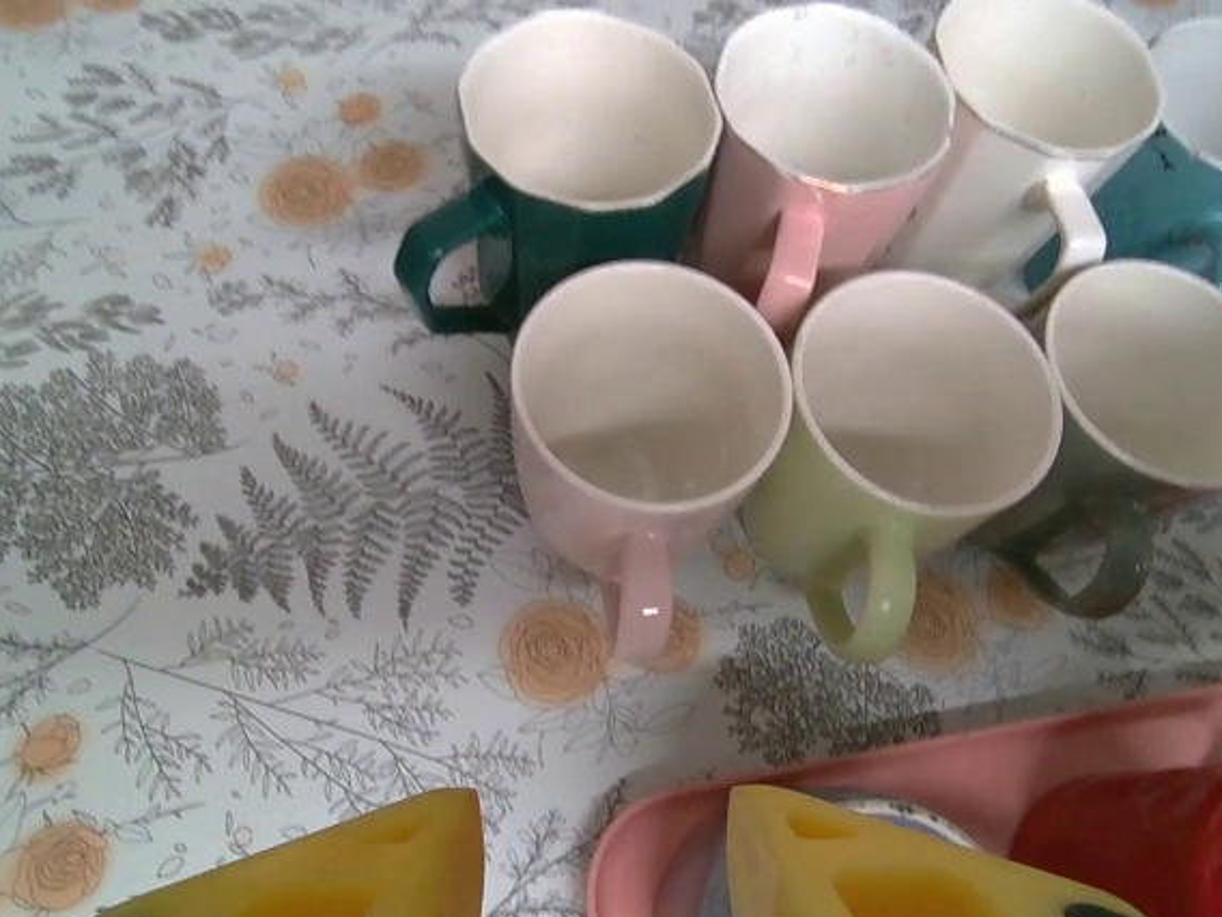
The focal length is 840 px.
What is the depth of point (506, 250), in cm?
28.0
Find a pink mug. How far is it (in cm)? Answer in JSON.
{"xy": [837, 106], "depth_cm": 30.4}
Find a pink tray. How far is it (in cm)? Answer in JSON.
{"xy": [977, 776], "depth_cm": 30.2}
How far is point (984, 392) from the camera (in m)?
0.27
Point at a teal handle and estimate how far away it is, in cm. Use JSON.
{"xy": [476, 214], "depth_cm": 25.7}
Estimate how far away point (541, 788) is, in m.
0.29
